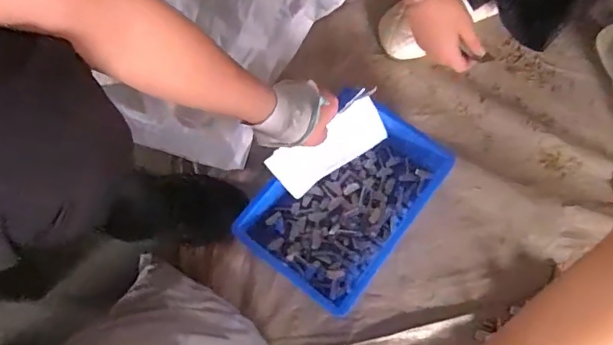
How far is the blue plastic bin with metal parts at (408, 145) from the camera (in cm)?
64.8
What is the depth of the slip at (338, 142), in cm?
63.7
